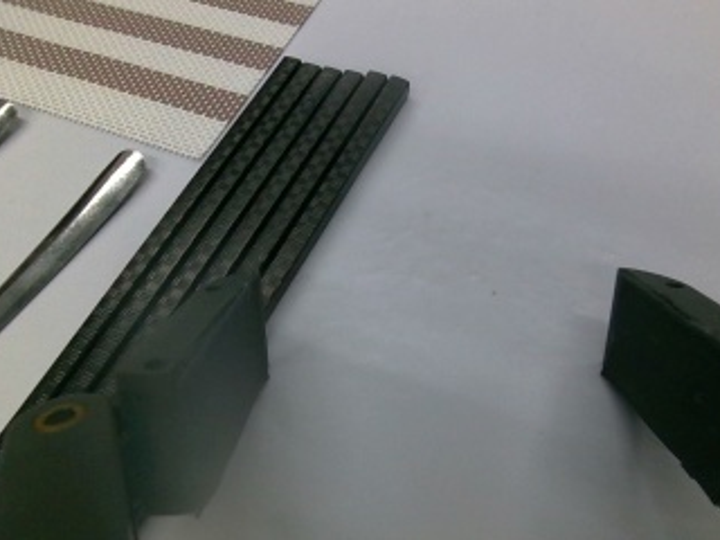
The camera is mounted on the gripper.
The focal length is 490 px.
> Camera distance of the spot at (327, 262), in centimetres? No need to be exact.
12 cm
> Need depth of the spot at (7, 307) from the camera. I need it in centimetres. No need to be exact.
12 cm
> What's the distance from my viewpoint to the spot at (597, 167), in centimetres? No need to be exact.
13 cm
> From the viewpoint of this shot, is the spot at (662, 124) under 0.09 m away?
nope
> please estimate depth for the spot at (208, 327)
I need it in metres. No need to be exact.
0.07 m
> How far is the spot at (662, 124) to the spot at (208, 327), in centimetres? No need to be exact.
14 cm
